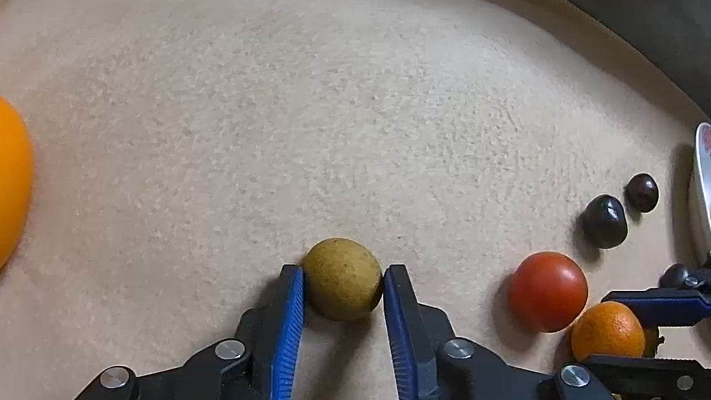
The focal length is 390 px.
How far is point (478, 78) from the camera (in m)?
0.18
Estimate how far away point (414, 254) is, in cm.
13.9
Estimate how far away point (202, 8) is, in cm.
15.5
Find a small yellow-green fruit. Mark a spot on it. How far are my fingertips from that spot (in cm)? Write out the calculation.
Where the fingertips would meet: at (342, 275), depth ≈ 13.1 cm
Small yellow-green fruit: at (343, 271), depth ≈ 11.3 cm
Ahead = object depth - fingertip depth = 11.3 - 13.1 = -1.8 cm
Right of the fingertips ≈ 0.0 cm
Down from the fingertips ≈ -0.6 cm
Straight-line distance = √(ahead² + right² + down²) = √((-1.8)² + 0.0² + (-0.6)²) = 1.9 cm
